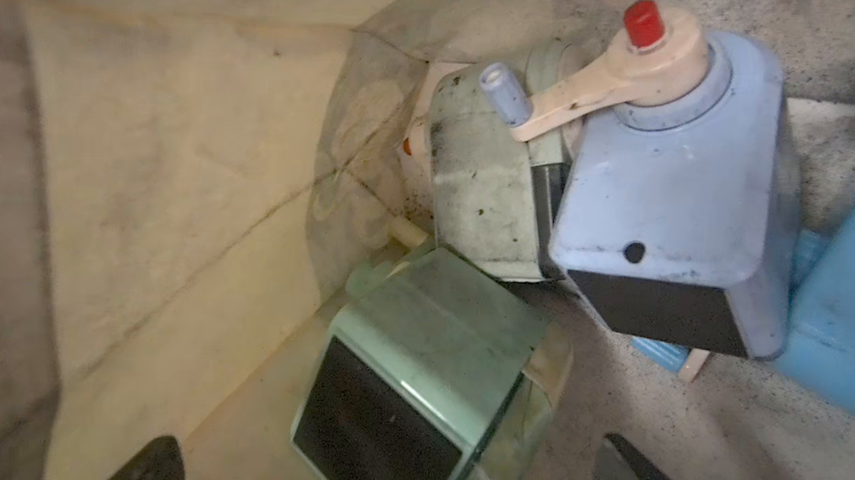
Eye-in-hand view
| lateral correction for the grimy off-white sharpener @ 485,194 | 4 centimeters to the right |
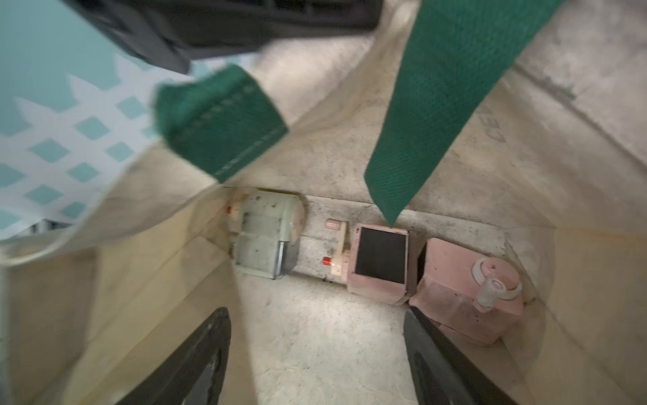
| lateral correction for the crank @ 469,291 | 13 centimeters to the right |
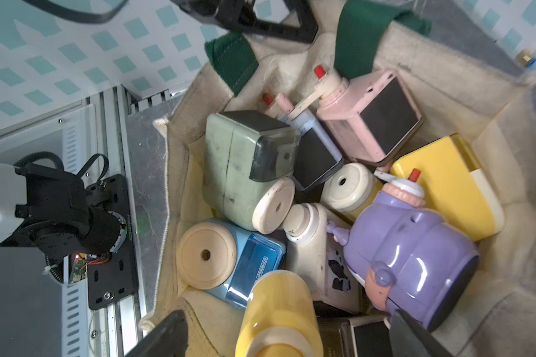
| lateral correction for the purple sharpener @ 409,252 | 7 centimeters to the right |
